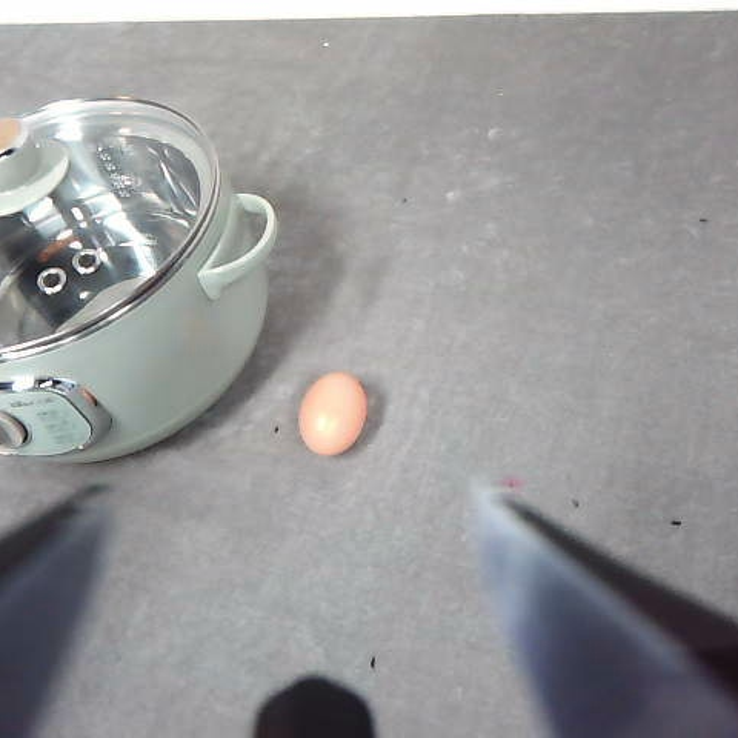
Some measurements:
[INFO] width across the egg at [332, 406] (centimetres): 4
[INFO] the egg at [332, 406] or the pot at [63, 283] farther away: pot
